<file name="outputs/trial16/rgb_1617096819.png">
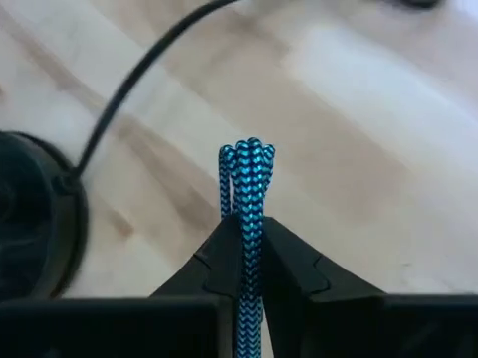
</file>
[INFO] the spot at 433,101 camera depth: 18.2 cm
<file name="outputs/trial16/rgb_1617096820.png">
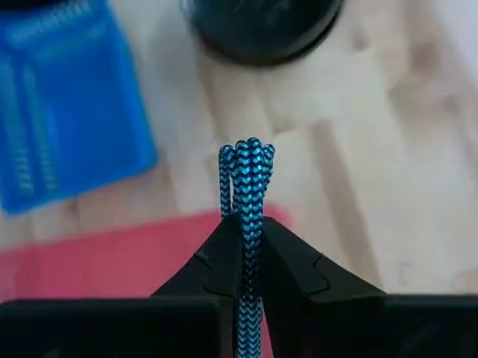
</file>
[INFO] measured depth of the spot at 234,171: 10.0 cm
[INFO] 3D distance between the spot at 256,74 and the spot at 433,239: 17.6 cm
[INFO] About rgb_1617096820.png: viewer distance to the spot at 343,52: 25.1 cm
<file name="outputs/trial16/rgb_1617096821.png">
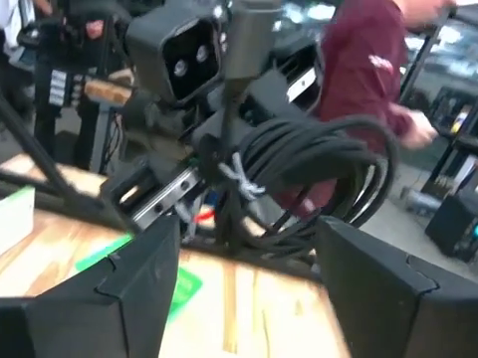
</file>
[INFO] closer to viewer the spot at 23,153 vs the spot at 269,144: The spot at 269,144
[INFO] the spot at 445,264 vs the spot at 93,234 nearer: The spot at 93,234
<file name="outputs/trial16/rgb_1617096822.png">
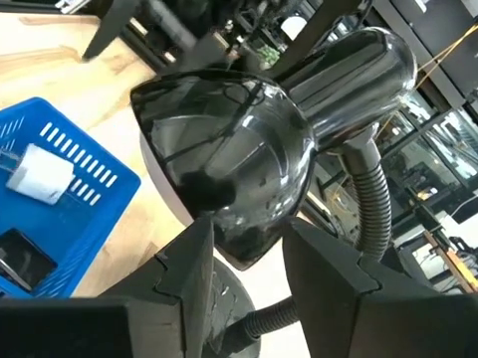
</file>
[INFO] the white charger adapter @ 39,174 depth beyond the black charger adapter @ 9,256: 3.7 cm
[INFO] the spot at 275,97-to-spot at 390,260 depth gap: 314.2 cm
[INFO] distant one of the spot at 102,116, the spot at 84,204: The spot at 102,116
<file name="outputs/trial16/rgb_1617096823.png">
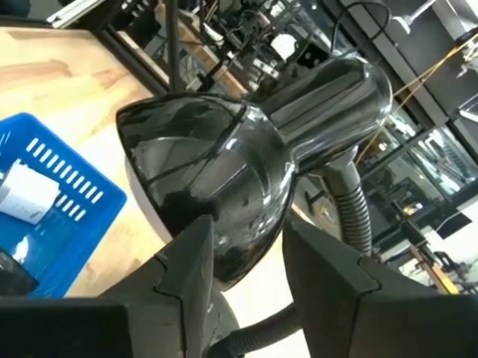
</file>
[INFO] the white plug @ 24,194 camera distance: 24.8 cm
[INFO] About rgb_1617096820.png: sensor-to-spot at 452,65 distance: 23.8 cm
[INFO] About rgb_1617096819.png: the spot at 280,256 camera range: 7.7 cm
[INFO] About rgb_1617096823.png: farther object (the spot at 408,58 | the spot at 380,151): The spot at 380,151
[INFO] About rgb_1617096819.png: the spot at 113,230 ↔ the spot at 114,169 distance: 3.9 cm
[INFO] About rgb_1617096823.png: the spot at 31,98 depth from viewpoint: 37.0 cm
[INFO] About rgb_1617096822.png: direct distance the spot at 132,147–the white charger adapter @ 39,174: 18.2 cm
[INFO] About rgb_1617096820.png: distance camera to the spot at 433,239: 22.8 cm
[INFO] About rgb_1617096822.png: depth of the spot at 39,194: 25.6 cm
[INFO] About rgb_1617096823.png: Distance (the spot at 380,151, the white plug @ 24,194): 489.3 cm
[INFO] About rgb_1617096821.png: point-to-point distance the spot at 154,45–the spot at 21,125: 48.1 cm
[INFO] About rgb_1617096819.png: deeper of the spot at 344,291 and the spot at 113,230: The spot at 113,230
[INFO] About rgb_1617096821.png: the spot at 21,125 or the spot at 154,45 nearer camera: The spot at 154,45
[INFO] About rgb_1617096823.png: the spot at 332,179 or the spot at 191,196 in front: The spot at 191,196
